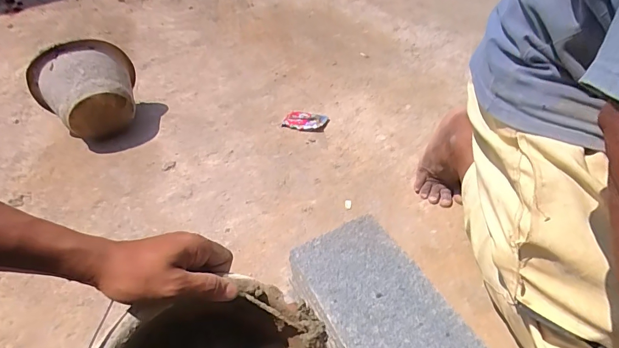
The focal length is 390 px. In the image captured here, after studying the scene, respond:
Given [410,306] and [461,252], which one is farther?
[461,252]

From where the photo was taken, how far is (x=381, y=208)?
79.2 centimetres

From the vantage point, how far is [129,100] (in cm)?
101.0

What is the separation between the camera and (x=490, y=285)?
55.7 cm

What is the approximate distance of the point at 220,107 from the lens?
1172mm

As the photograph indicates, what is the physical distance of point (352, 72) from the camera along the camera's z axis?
123.0 centimetres

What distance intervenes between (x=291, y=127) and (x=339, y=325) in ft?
2.019

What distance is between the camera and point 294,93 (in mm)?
1185

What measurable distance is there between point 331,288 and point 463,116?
0.383 metres

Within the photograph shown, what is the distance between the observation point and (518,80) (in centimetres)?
50.2

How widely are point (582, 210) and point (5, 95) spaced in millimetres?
1601

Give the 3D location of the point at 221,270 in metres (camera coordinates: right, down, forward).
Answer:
(-0.091, 0.101, 0.406)

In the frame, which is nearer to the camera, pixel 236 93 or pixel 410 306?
pixel 410 306

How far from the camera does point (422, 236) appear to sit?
727 mm

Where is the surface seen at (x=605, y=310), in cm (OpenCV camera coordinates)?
(31.6, 14.6, 41.5)

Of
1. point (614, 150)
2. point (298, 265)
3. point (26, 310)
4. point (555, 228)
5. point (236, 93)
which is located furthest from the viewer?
point (236, 93)

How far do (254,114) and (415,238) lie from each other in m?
0.598

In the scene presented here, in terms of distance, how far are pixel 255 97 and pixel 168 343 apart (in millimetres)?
840

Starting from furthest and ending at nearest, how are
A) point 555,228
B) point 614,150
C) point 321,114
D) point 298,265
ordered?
point 321,114, point 298,265, point 555,228, point 614,150

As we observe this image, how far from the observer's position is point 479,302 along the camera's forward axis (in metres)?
0.621

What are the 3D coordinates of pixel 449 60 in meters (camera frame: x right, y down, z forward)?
(0.448, -0.366, 1.247)

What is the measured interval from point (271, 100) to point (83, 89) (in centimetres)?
50.0

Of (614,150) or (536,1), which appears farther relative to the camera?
(536,1)
